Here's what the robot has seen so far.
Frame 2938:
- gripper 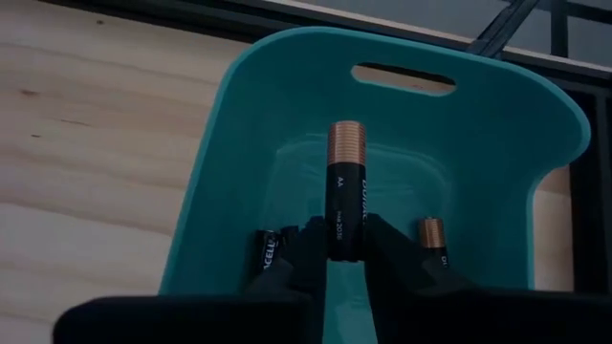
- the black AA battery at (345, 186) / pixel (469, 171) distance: 11 cm
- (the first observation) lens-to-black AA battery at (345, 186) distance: 10 cm
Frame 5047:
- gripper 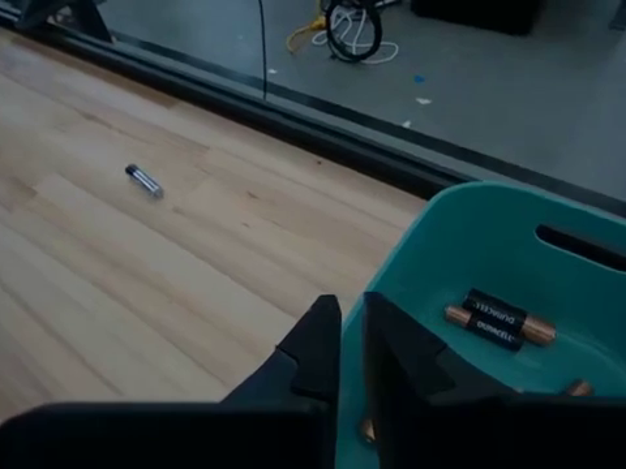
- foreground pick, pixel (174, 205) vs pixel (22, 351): Pixel (22, 351)
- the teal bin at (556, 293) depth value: 24 cm
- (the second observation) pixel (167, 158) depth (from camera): 36 cm
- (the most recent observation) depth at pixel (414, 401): 6 cm
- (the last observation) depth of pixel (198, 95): 40 cm
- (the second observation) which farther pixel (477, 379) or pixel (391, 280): Pixel (391, 280)
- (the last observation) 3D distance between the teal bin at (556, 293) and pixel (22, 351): 32 cm
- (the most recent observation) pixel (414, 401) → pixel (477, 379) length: 1 cm
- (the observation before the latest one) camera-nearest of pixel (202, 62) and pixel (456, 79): Pixel (456, 79)
